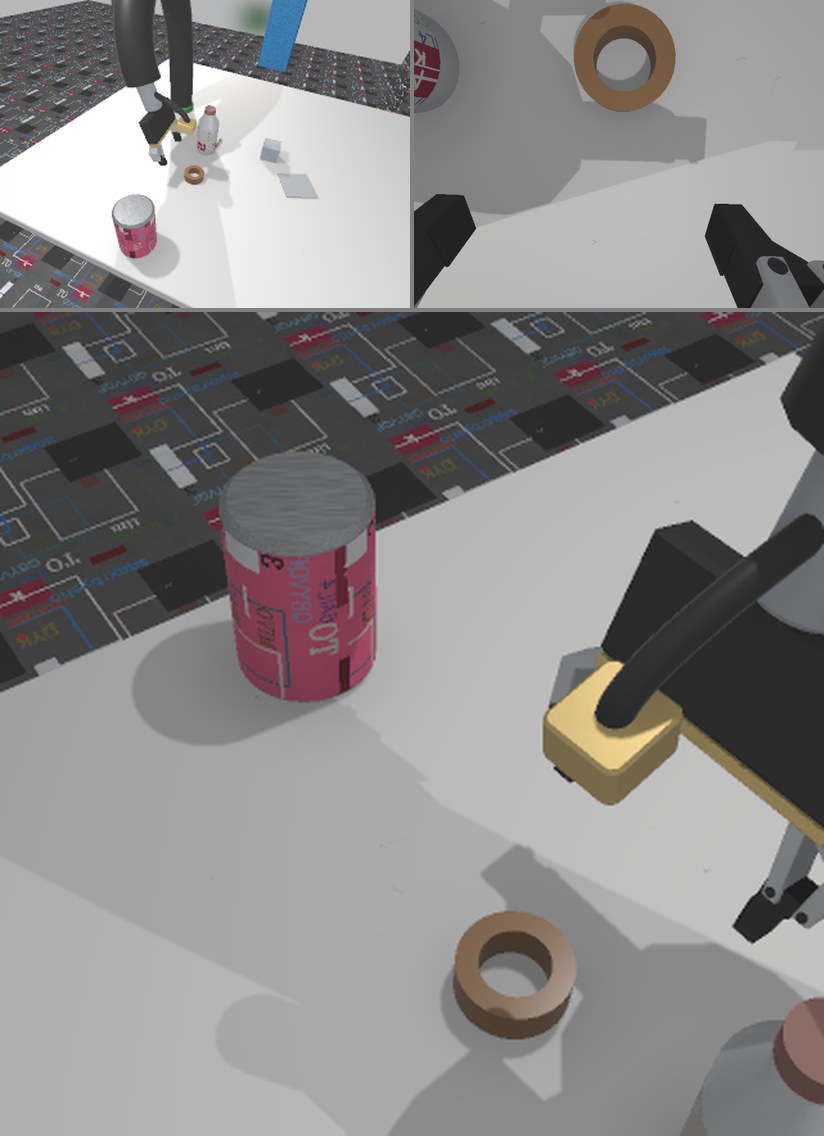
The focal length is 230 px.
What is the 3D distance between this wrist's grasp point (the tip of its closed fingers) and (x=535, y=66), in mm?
97

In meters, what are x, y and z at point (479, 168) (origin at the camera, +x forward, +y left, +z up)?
(0.144, 0.088, -0.009)

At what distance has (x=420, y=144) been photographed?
14.2 centimetres

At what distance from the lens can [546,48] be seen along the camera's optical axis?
0.13m

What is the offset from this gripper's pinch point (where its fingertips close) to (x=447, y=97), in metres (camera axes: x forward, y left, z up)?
(0.047, 0.090, 0.057)

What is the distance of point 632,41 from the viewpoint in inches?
5.27

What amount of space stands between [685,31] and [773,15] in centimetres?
5.1

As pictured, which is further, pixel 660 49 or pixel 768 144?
pixel 768 144

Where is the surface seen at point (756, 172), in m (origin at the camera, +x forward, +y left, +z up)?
(0.147, -0.088, -0.012)

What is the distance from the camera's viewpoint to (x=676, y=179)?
0.15 metres

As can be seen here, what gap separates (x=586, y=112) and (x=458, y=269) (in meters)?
0.14

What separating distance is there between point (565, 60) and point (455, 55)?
6.3 cm

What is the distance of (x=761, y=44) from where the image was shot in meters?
0.14

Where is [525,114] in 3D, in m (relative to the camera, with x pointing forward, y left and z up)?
(0.140, 0.057, 0.024)

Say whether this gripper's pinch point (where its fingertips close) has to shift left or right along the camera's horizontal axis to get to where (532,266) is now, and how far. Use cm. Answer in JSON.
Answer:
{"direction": "left", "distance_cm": 4.7}

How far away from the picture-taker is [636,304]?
0.16m

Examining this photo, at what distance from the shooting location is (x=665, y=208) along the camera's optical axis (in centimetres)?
15.0

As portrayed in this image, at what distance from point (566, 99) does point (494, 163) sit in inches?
2.39

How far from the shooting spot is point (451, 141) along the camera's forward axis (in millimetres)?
142

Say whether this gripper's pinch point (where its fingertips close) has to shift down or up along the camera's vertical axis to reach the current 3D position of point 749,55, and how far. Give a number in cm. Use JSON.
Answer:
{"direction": "up", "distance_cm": 8.2}

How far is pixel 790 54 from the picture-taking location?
136mm

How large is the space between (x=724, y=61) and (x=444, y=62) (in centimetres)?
15.6

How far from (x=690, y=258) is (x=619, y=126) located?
0.10 metres
